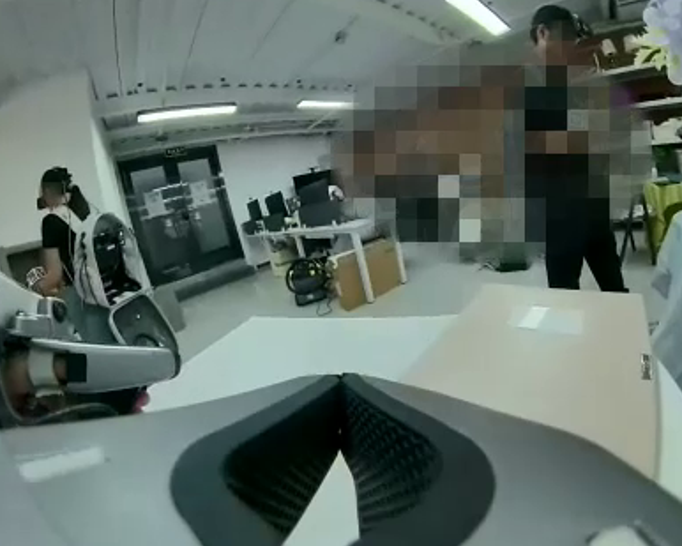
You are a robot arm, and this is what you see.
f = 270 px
[request] Tell which is farther away: pixel x=419, y=288 or pixel x=387, y=370. Use a full sentence.
[reply] Comparing pixel x=419, y=288 with pixel x=387, y=370, the object at greater depth is pixel x=419, y=288.
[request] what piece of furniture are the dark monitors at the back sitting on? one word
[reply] Desk
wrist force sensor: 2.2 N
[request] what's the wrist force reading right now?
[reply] 2.2 N
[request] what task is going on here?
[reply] No specific task is clear; the camera is just looking out over a white surface with a beige panel on it, with two people standing in the room.
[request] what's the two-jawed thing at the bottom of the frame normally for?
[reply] It's a gripper, used for grasping and picking up objects.
[request] From the camera, how far is the spot at x=557, y=333? Use a full sentence.
[reply] The range from the camera to the spot at x=557, y=333 is 1.2 feet.
[request] How far apart, point to point, are pixel x=189, y=230 and pixel x=387, y=370? Use a full sentence.
[reply] The distance of pixel x=189, y=230 from pixel x=387, y=370 is about 17.0 feet.
